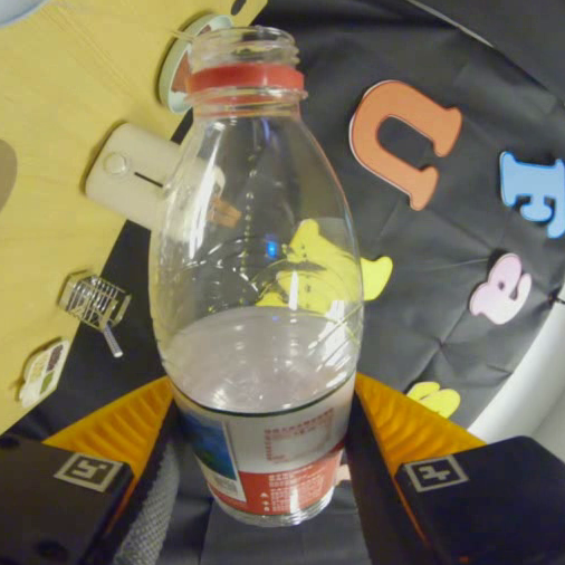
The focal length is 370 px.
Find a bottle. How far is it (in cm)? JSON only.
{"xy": [257, 265], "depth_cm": 8.9}
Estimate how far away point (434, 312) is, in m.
0.96
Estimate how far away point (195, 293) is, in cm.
9.2
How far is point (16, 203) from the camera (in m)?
0.33
